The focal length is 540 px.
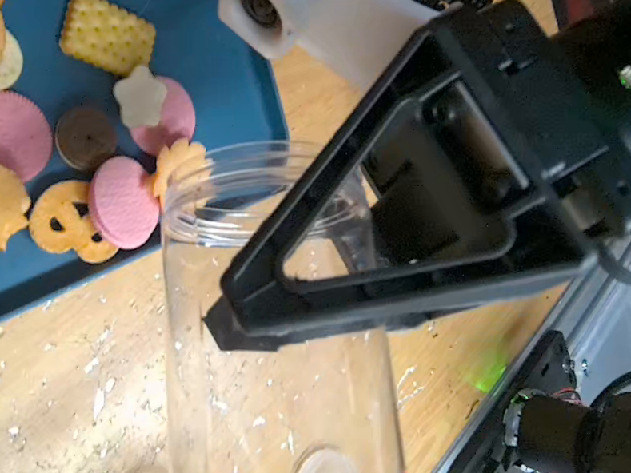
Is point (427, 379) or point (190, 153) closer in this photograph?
point (190, 153)

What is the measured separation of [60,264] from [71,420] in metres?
0.079

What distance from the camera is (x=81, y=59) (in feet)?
0.863

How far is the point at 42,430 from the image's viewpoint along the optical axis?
0.864 ft

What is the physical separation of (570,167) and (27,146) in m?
0.230

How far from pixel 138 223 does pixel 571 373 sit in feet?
1.648

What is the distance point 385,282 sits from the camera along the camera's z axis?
14.1 cm

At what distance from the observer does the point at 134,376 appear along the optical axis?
0.297m

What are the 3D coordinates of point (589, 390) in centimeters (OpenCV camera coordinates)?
(28.9, 15.5, 65.5)

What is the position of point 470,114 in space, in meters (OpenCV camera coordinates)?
(0.039, -0.030, 0.147)

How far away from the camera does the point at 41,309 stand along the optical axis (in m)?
0.260

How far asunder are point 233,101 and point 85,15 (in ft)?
0.340

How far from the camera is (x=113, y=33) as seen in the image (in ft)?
0.884

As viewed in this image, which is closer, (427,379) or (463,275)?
(463,275)

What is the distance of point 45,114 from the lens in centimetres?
25.4

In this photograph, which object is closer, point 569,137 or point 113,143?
point 569,137

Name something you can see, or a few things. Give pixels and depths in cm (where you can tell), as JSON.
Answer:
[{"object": "jar", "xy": [276, 412]}, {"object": "crumbs", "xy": [96, 396], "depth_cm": 28.2}]

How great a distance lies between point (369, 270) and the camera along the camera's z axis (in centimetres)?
13.9
